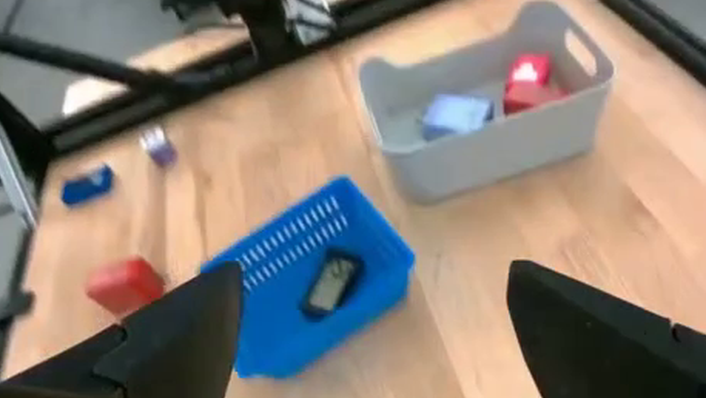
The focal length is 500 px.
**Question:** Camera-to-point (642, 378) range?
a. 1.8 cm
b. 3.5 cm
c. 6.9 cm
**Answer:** c

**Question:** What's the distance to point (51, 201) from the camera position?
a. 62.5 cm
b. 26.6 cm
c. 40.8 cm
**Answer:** a

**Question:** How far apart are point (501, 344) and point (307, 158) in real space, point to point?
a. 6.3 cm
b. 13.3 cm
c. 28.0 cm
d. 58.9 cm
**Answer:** c

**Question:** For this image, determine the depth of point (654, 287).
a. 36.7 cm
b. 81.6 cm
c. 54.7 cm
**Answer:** a

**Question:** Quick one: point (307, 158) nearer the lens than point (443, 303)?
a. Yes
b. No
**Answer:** b

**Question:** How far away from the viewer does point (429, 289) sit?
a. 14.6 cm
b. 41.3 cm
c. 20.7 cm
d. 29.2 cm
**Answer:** b

